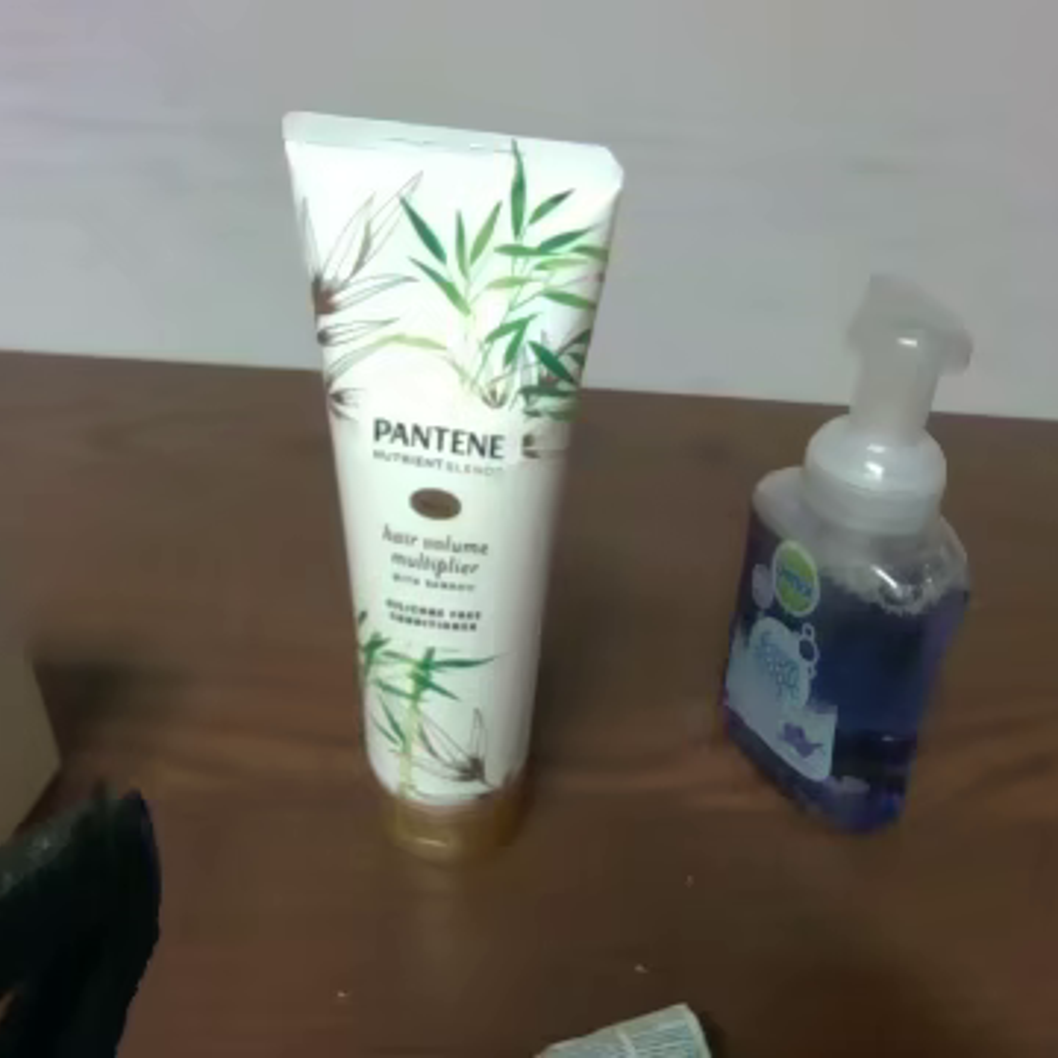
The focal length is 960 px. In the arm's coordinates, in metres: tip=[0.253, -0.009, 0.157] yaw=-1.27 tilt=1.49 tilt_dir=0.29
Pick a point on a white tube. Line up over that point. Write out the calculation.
White tube: pixel (454, 218)
Going straight down, the gripper lands: below the picture
Error right in the picture ≈ -0.040 m
Error up in the picture ≈ 0.149 m
Picture right, in the arm's axes = (cos(yaw), sin(yaw)) = (cos(-1.27), sin(-1.27)) = (0.296, -0.955)
Picture up, in the arm's axes = (-sin(yaw), cos(yaw)) = (0.955, 0.296)
Move = error right × picture right + error up × picture up = -0.040 × (0.296, -0.955) + 0.149 × (0.955, 0.296) = (0.130, 0.082) m
Target = tip + move = (0.253, -0.009) + (0.130, 0.082) = (0.383, 0.073) m
Length of the move = √(0.130² + 0.082²) = 0.154 m
Lined up before moving (within 0.02 m)? 0.154 ≥ 0.02, so no
